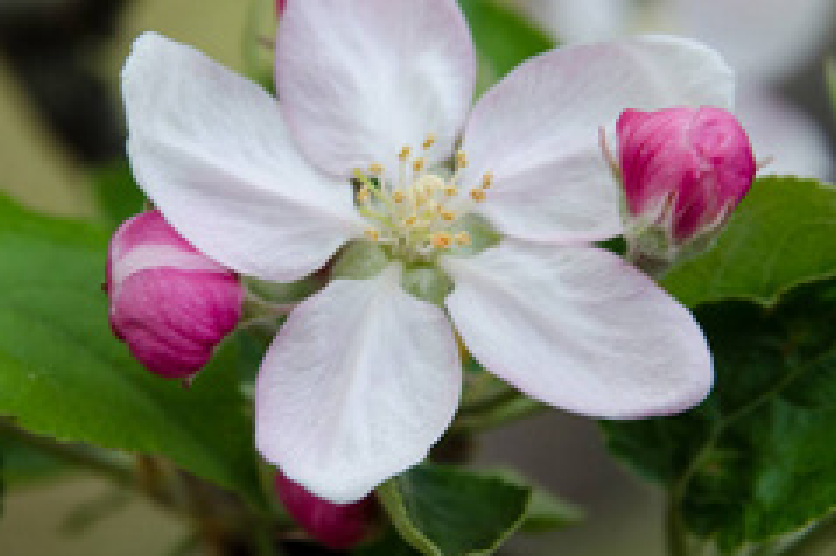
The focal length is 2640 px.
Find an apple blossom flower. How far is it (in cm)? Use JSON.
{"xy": [418, 215], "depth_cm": 17.8}
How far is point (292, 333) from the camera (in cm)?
16.8
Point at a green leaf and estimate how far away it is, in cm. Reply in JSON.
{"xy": [809, 400], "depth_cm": 18.3}
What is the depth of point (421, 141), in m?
0.18
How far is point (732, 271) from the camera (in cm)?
17.5
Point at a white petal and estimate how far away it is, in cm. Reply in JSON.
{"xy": [578, 330], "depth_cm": 16.8}
